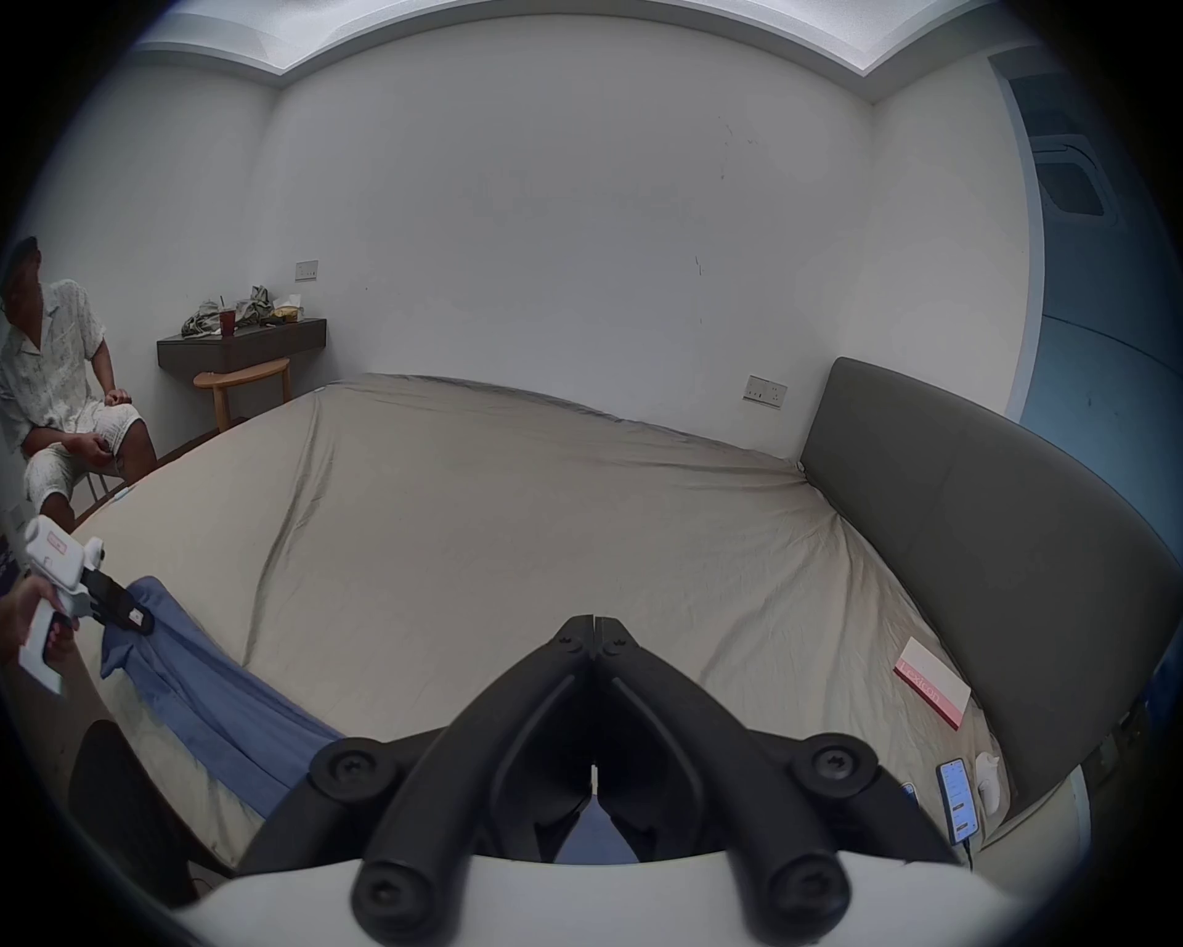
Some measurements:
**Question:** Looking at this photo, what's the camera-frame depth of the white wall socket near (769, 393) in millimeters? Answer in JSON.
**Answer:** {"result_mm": 1299}

